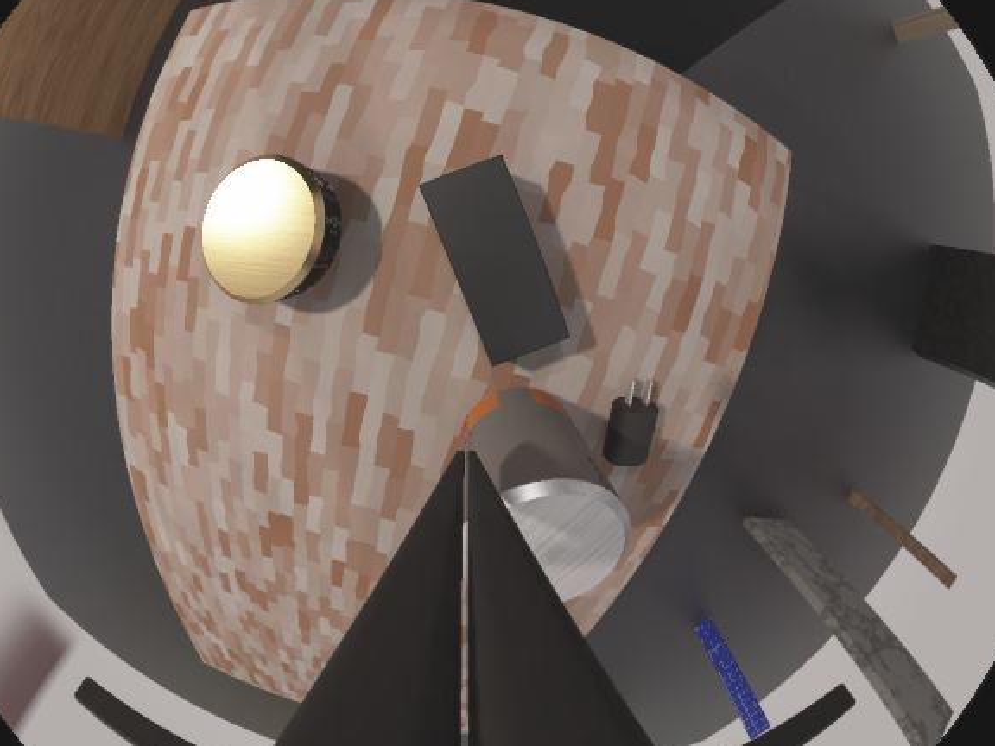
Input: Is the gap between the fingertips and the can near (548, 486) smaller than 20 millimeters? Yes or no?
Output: No.
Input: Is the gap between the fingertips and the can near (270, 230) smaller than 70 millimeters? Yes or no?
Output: No.
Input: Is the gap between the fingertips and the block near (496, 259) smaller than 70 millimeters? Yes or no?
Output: No.
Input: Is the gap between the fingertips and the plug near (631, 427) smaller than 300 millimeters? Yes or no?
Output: Yes.
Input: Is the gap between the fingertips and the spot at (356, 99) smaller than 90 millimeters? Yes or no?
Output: No.
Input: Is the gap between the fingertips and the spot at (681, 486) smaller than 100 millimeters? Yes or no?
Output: No.
